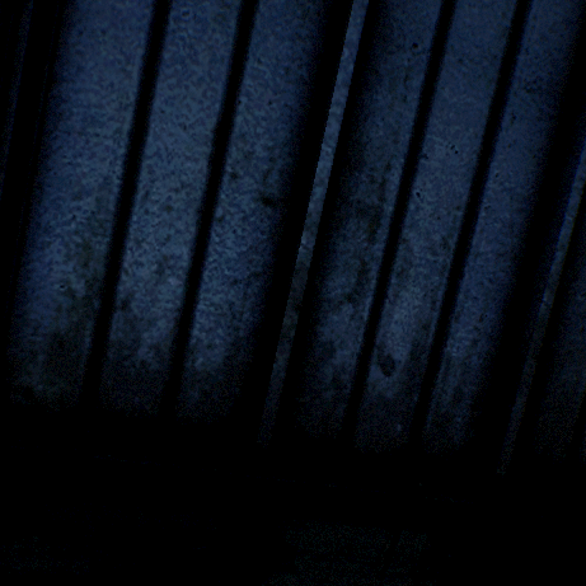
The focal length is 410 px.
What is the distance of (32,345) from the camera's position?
1.89m

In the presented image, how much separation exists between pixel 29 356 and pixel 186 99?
146 cm

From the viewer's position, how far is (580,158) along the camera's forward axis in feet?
7.79

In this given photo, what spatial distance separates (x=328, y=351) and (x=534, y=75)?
1.91 metres

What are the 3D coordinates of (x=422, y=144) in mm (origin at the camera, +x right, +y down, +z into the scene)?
(691, -796, 2284)

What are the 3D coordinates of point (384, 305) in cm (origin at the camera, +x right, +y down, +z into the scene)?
(50, 8, 230)

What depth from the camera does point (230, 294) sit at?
2.09 metres

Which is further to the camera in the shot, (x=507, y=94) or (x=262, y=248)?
(x=507, y=94)

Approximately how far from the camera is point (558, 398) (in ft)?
8.56

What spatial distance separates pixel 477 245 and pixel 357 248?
717mm

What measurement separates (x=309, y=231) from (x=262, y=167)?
1.36 ft

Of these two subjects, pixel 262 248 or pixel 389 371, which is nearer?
pixel 262 248

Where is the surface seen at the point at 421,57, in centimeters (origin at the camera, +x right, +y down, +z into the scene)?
(67, -123, 225)

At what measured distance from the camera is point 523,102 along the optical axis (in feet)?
7.90

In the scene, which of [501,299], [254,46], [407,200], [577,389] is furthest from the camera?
[577,389]

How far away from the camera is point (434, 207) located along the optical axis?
91.6 inches

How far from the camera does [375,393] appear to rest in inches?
91.4

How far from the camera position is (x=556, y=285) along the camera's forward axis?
240cm

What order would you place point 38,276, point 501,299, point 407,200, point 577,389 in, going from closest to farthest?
point 38,276, point 407,200, point 501,299, point 577,389

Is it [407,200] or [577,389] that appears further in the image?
[577,389]

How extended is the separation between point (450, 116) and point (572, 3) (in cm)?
95

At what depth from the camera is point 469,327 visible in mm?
2430

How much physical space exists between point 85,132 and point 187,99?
0.51 meters
